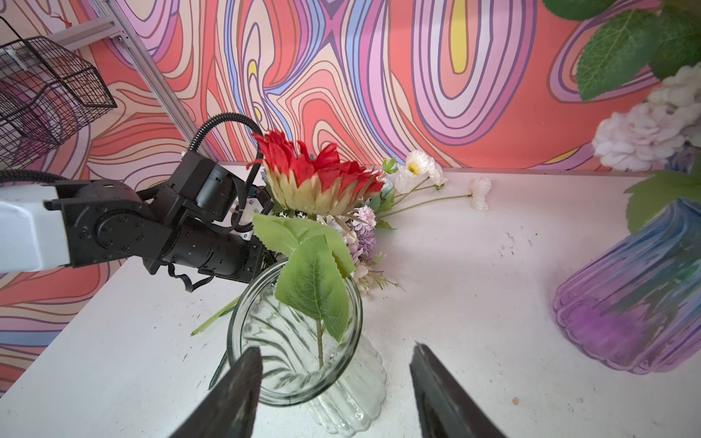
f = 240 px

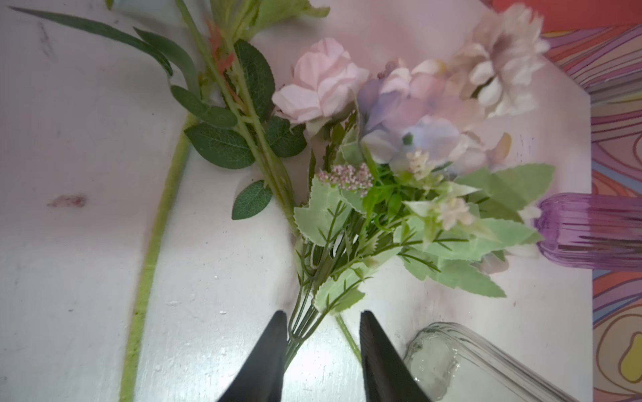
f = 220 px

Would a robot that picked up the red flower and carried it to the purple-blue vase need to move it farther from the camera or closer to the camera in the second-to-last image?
farther
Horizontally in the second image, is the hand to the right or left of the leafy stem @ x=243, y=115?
right
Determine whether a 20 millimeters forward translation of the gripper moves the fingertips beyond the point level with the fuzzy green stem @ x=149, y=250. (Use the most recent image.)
no
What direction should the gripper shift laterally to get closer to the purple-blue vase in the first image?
right
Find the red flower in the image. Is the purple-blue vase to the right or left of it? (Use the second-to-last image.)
right
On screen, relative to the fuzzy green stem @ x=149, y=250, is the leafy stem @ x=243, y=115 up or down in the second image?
up
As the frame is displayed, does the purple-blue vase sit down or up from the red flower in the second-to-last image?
down
